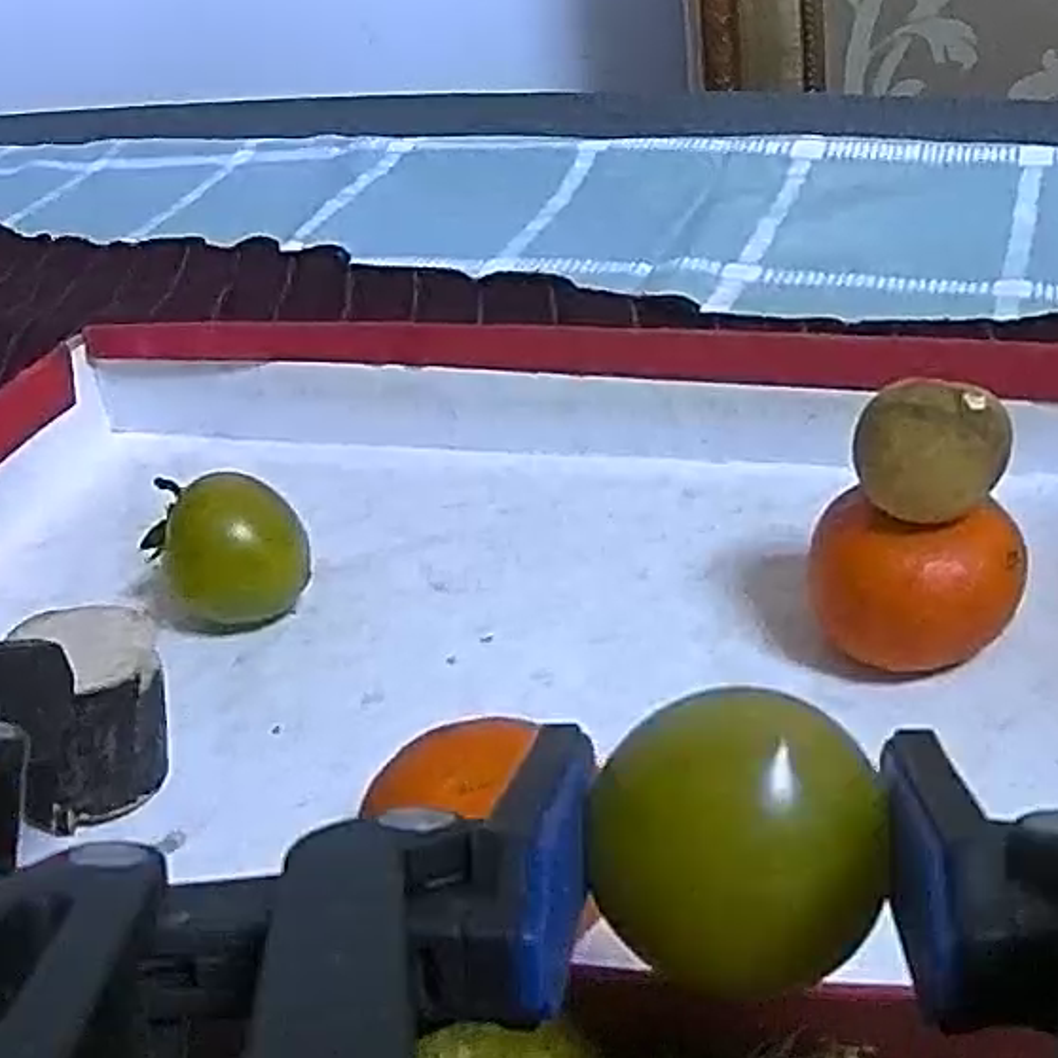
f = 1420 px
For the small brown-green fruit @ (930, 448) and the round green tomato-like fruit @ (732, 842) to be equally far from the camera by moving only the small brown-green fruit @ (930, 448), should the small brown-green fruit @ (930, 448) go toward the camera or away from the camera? toward the camera
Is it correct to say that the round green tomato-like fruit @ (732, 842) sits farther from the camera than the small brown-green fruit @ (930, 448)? no
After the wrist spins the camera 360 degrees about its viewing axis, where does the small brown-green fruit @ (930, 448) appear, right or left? right
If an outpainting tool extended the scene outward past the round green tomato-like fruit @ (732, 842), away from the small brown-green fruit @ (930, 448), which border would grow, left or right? left
